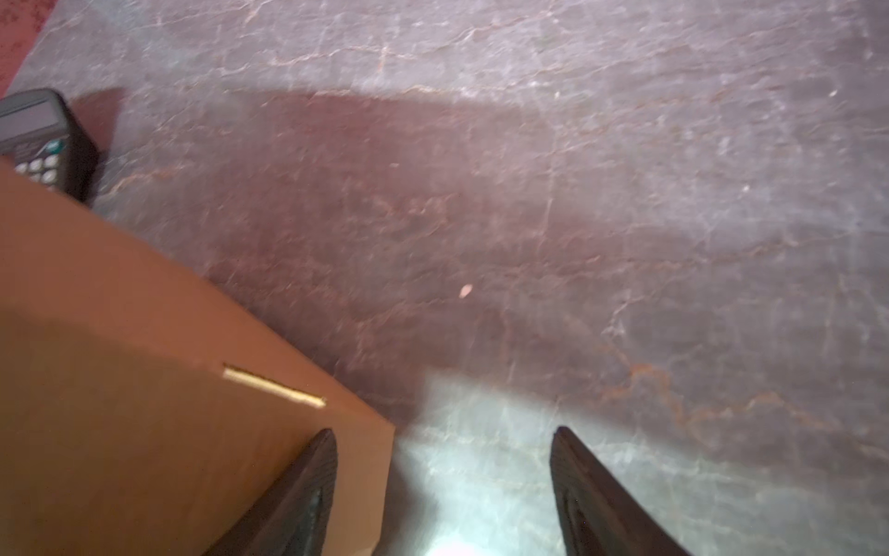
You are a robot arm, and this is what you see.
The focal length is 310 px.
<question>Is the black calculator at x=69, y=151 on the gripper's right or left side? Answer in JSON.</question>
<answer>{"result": "left"}</answer>
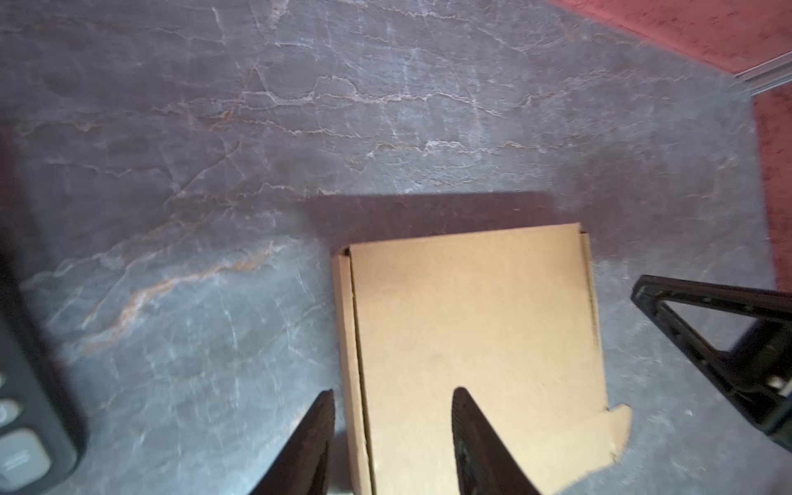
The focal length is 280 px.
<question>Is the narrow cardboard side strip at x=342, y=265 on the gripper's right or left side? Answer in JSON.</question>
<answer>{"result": "left"}</answer>
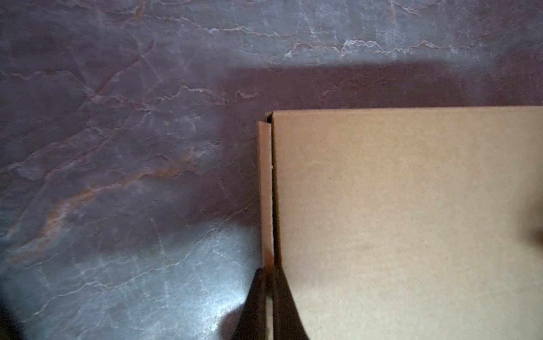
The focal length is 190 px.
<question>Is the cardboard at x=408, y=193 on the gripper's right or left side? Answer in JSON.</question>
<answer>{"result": "right"}</answer>
